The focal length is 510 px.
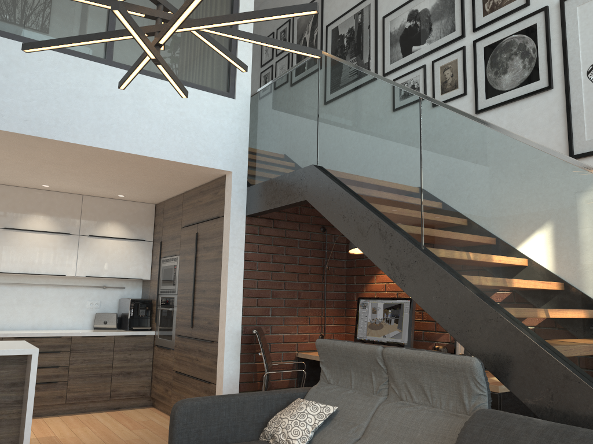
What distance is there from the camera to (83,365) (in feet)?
18.0

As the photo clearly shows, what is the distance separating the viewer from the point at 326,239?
5.18m

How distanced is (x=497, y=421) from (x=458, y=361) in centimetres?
35

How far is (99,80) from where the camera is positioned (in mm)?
4144

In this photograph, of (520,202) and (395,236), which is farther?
(395,236)

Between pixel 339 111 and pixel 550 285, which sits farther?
pixel 339 111

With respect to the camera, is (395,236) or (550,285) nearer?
(550,285)

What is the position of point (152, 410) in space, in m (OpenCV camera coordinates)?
(-1.60, 2.09, 5.67)

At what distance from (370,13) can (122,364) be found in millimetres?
4697

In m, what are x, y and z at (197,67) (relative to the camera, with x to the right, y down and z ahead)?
(-0.91, -1.42, 4.71)

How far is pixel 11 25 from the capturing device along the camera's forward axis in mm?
3865

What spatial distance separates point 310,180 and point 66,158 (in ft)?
7.03

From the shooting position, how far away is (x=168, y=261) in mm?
5922

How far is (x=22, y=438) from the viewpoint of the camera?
3592 mm

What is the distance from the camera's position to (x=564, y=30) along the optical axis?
3.62 metres

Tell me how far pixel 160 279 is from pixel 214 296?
149cm

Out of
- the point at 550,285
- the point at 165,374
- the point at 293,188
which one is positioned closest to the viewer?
the point at 550,285

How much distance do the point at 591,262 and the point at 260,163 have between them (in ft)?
10.1

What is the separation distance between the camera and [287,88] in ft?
14.7

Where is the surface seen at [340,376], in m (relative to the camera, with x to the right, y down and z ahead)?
(0.28, 0.98, 3.26)

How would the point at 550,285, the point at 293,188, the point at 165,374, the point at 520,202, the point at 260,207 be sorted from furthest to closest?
1. the point at 165,374
2. the point at 260,207
3. the point at 293,188
4. the point at 520,202
5. the point at 550,285

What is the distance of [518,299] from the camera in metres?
2.46

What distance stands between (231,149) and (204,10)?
1.34 metres
